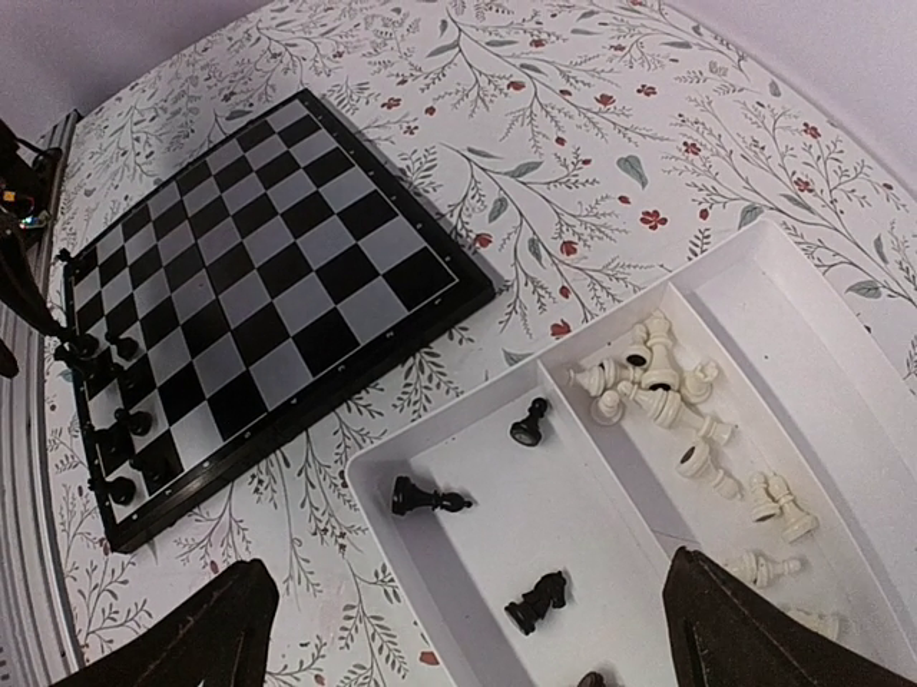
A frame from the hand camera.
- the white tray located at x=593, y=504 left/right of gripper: right
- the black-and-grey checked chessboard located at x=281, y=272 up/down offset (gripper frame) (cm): up: 0.2
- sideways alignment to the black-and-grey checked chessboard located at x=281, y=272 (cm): left: 11.2
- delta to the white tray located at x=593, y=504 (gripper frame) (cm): right: 6.3 / down: 7.7 / forward: 10.2
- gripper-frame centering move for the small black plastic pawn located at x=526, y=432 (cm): right: 3.0 / down: 5.0
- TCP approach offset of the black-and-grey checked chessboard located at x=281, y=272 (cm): 21.9
